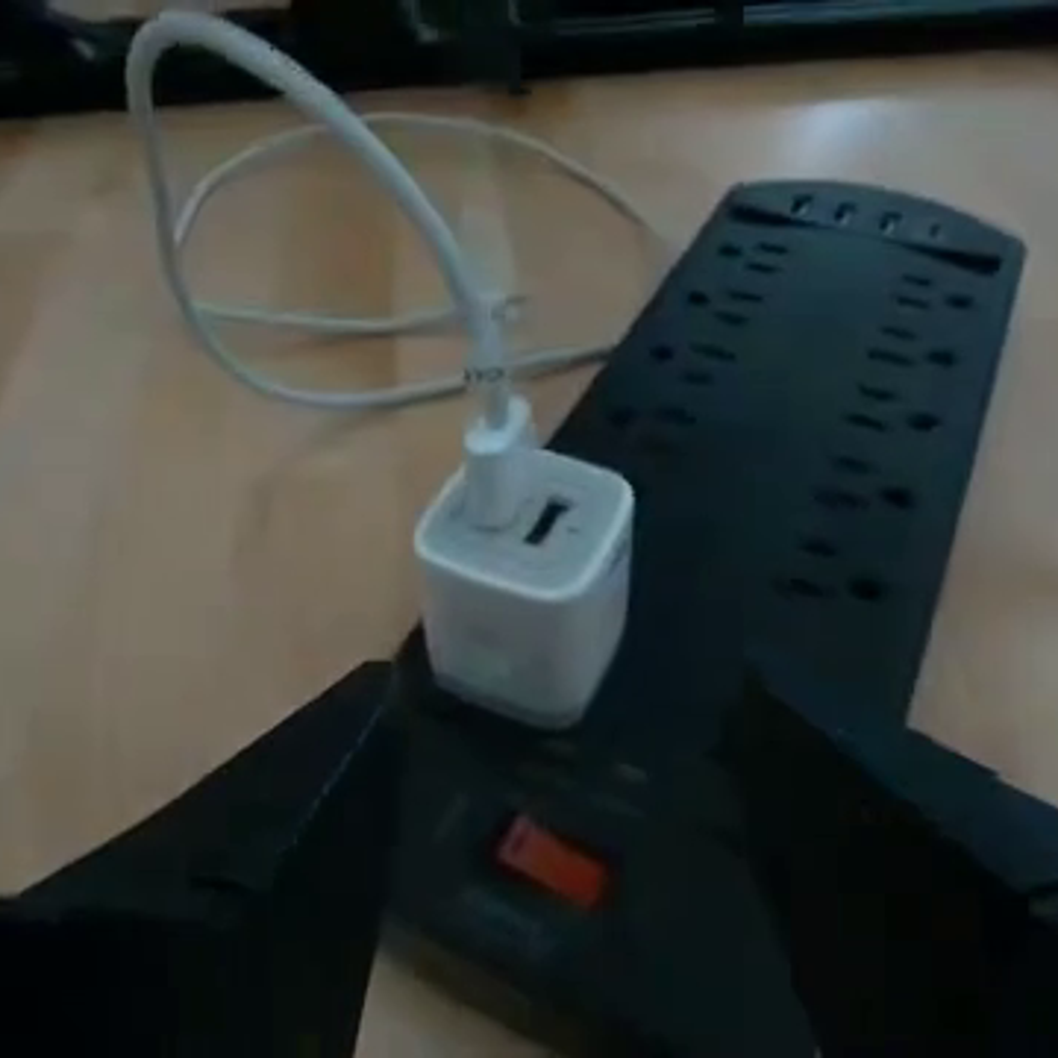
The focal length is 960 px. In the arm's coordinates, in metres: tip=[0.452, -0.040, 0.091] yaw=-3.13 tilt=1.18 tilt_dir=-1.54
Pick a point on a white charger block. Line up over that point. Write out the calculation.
White charger block: pixel (524, 577)
Where the gripper would land: (551, 944)
Error right in the picture: about -0.004 m
Error up in the picture: about 0.043 m
Picture right, in the arm's axes = (cos(yaw), sin(yaw)) = (cos(-3.13), sin(-3.13)) = (-1.000, -0.012)
Picture up, in the arm's axes = (-sin(yaw), cos(yaw)) = (0.012, -1.000)
Move = error right * picture right + error up * picture up = -0.004 * (-1.000, -0.012) + 0.043 * (0.012, -1.000) = (0.005, -0.043) m
Goal = tip + move = (0.452, -0.040) + (0.005, -0.043) = (0.457, -0.083) m
Length of the move = sqrt(0.005^2 + (-0.043)^2) = 0.043 m
Already lined up (within 0.02 m)? 0.043 >= 0.02, so no
